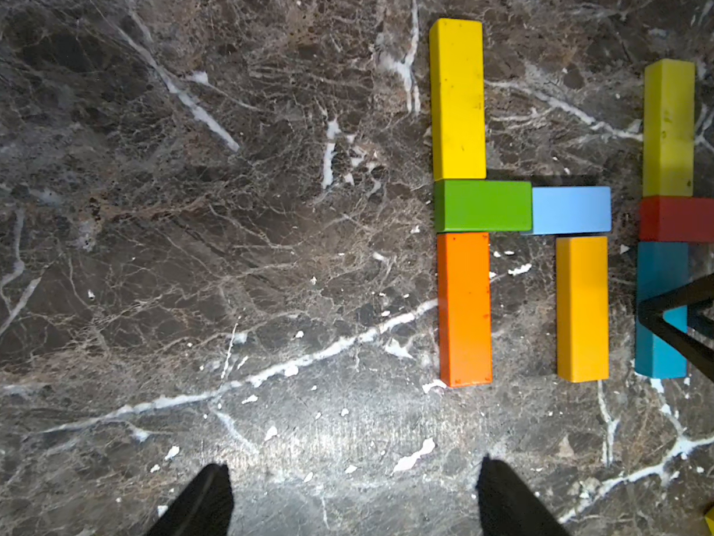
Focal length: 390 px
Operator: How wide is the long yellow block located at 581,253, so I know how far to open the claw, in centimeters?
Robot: 3.4
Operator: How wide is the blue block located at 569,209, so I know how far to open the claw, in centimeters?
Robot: 2.9
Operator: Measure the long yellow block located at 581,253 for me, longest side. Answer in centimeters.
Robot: 9.0
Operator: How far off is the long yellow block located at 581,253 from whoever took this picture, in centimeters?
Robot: 25.9
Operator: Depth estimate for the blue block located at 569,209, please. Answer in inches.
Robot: 10.1
